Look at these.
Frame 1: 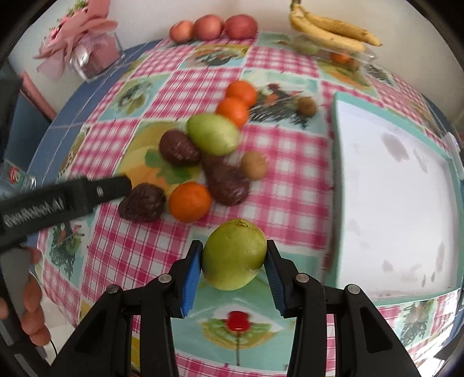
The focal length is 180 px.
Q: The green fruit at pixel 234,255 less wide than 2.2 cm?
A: no
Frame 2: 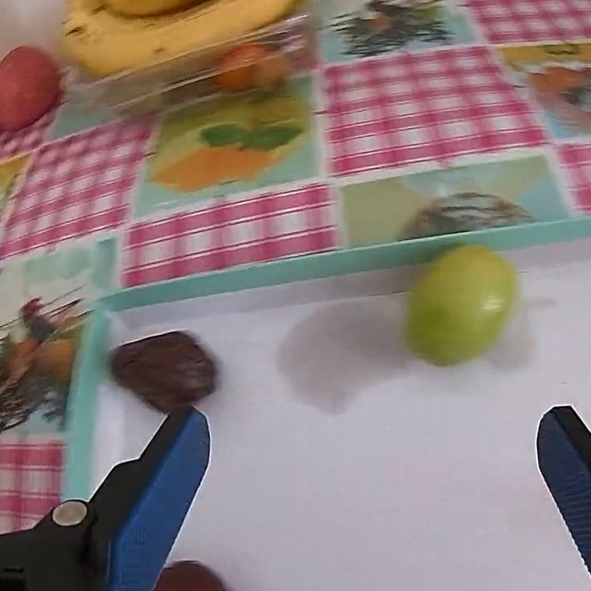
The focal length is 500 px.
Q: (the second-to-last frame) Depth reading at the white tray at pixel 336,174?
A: 14.9 cm
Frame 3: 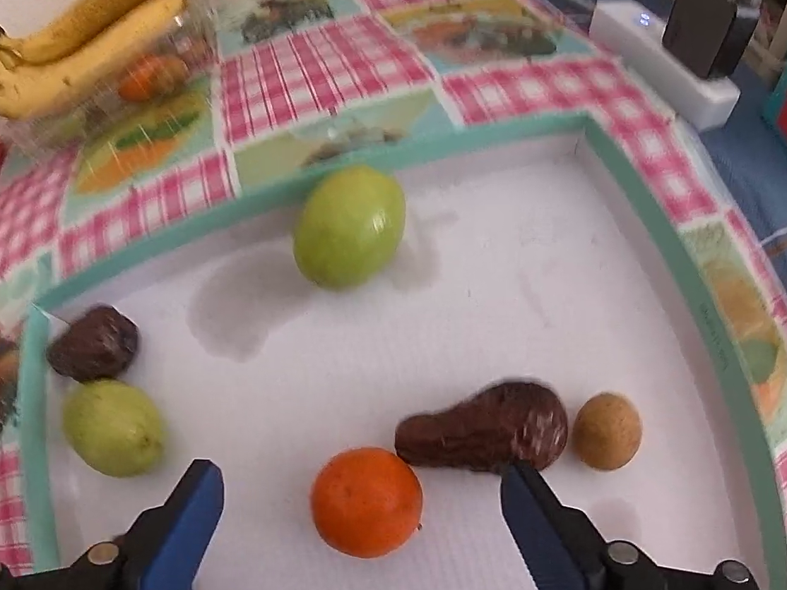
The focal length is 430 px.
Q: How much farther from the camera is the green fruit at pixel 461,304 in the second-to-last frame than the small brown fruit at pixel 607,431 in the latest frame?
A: 5.7 cm
